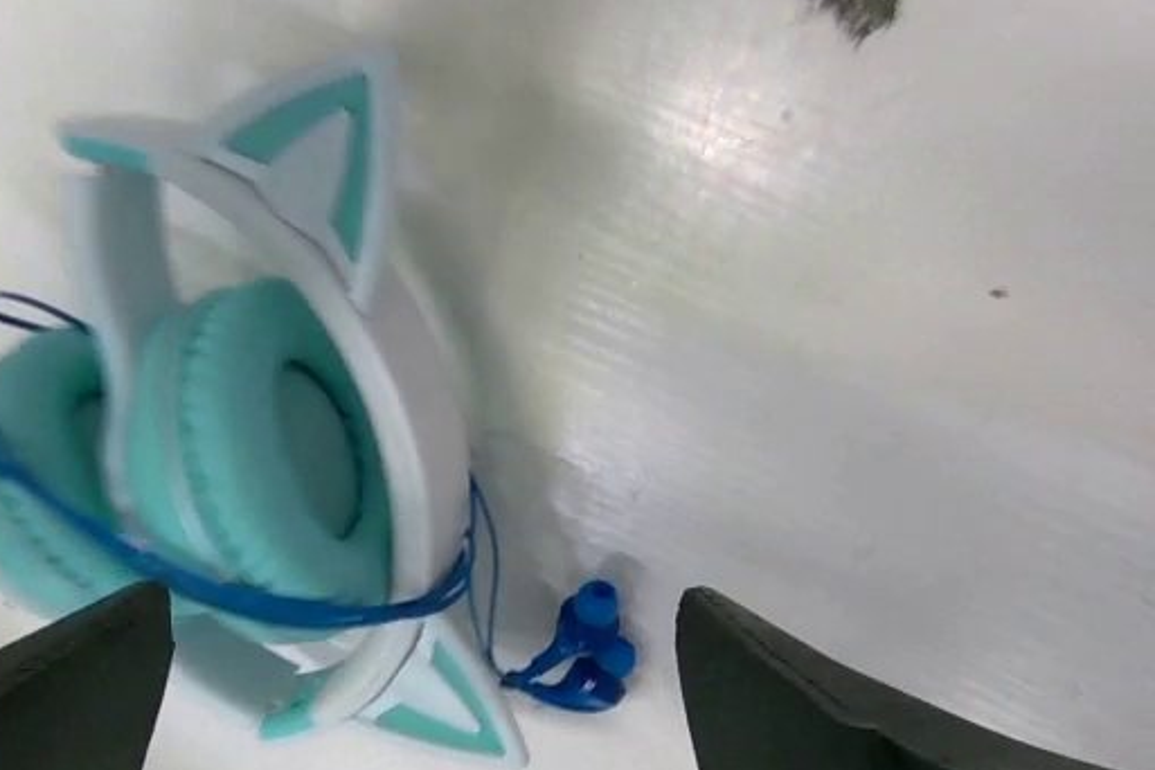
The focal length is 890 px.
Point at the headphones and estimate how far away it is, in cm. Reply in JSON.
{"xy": [246, 446], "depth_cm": 18.7}
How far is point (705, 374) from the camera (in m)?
0.210
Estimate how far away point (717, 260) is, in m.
0.200
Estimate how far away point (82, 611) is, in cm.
12.6
